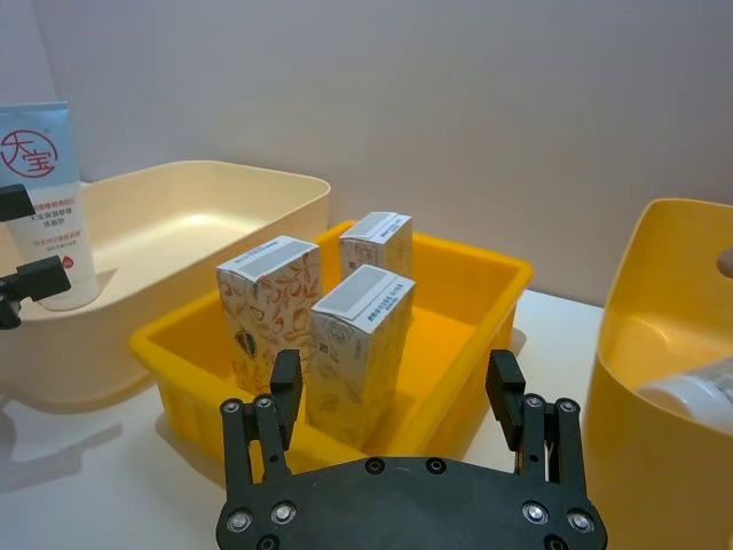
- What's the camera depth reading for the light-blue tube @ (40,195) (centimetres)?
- 37.1 centimeters
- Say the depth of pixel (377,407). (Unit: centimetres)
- 26.8 centimeters
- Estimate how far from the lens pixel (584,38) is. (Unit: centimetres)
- 36.1 centimeters
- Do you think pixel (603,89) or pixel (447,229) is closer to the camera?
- Pixel (603,89)
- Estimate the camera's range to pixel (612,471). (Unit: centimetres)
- 18.6 centimeters
